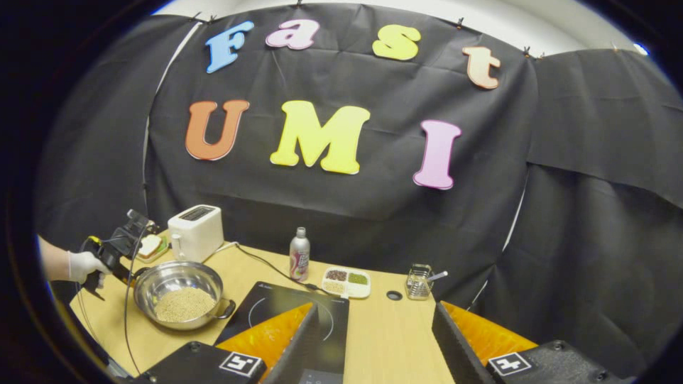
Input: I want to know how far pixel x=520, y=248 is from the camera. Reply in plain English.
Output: The distance between the lens and pixel x=520, y=248 is 67.0 centimetres.
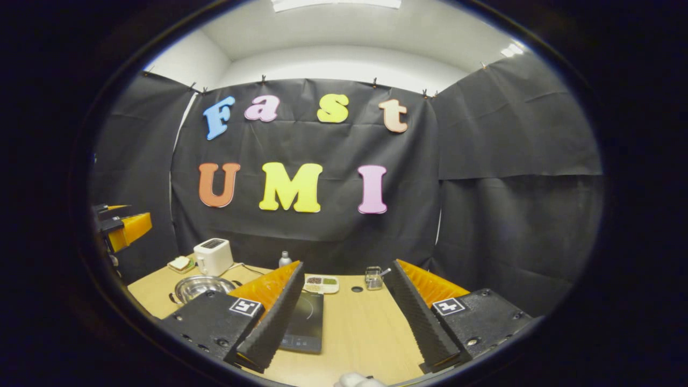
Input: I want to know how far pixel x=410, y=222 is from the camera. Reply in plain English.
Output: The distance between the lens and pixel x=410, y=222 is 93.6 centimetres.
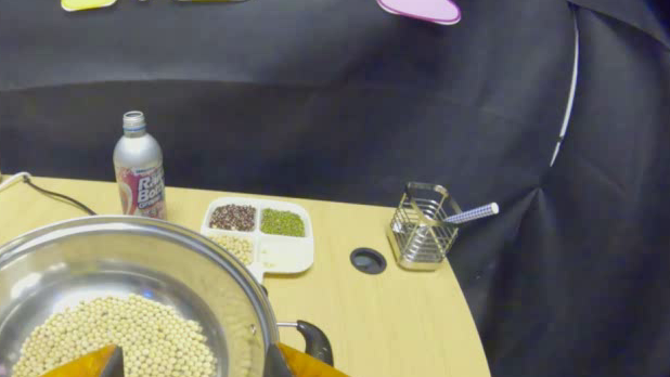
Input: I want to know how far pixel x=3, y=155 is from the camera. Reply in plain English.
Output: The distance between the lens and pixel x=3, y=155 is 52.3 centimetres.
